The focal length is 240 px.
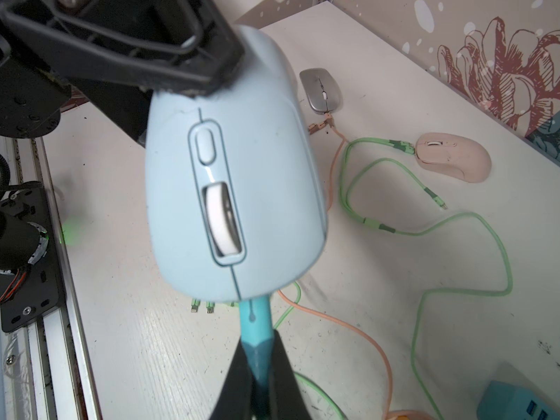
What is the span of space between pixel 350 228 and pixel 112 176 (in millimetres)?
390

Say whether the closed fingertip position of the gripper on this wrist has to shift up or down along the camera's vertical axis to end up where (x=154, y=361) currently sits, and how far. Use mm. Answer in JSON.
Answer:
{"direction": "down", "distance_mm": 118}

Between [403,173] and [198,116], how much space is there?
393 millimetres

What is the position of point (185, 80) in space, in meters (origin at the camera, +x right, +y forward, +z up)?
(-0.027, 0.064, 0.034)

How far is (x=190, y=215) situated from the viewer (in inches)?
2.62

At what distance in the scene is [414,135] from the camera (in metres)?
0.426

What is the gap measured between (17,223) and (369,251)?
1.533ft

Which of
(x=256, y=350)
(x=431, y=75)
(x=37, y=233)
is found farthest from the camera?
(x=431, y=75)

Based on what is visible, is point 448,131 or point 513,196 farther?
point 448,131

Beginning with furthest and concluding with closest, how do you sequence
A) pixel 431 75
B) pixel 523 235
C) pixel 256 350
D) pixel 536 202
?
pixel 431 75 > pixel 536 202 > pixel 523 235 > pixel 256 350

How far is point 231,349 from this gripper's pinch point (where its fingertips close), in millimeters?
217

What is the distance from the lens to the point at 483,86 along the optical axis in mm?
473

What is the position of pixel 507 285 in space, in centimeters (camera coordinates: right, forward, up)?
(28.5, 32.6, -8.9)

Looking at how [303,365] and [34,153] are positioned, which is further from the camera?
[34,153]

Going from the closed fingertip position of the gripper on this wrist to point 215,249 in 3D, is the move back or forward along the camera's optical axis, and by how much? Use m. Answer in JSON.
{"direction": "back", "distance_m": 0.030}

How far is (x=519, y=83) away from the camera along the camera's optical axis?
0.435 m

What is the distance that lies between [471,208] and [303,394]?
0.335 metres

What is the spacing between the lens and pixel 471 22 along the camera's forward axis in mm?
446

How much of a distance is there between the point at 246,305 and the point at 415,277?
0.316 meters

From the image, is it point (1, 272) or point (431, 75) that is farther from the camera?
point (431, 75)

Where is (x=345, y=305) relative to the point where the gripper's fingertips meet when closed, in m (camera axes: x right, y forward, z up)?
(0.089, 0.211, -0.062)

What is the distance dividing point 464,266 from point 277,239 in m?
0.366

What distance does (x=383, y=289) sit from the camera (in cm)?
31.7

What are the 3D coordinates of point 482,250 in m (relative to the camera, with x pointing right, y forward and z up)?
(0.271, 0.345, -0.051)

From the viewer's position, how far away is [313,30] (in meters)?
0.551

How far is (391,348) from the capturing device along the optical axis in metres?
0.290

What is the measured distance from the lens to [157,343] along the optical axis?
0.277 m
